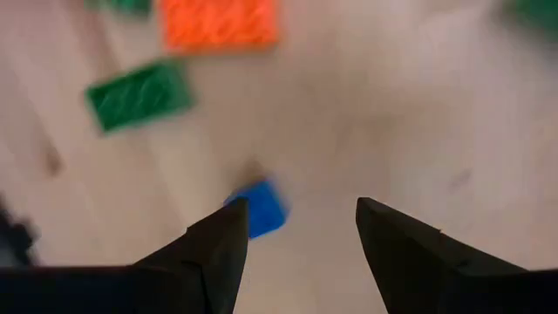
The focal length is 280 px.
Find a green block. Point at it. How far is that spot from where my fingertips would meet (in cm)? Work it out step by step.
Where the fingertips would meet: pixel (307, 206), depth: about 10.9 cm
Green block: pixel (146, 95), depth: about 16.7 cm
Ahead = object depth - fingertip depth = 16.7 - 10.9 = 5.8 cm
Right of the fingertips: about -9.0 cm
Down from the fingertips: about -5.6 cm
Total distance = sqrt(ahead^2 + right^2 + down^2) = sqrt(5.8^2 + (-9.0)^2 + (-5.6)^2) = 12.1 cm
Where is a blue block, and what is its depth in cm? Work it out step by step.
Location: (266, 208)
Edge pixels: (245, 188), (270, 230)
Size in pixels = sqrt((270 - 245)^2 + (230 - 188)^2) = 49 px
Physical size: about 3.2 cm
Distance = focal length * physical size / size in pixels = 280 * 3.2 / 49 = 18.3 cm
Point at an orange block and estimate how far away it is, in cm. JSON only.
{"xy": [206, 24], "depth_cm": 14.9}
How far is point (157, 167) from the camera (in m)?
0.209
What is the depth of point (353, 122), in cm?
17.0
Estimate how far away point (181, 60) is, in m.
0.180
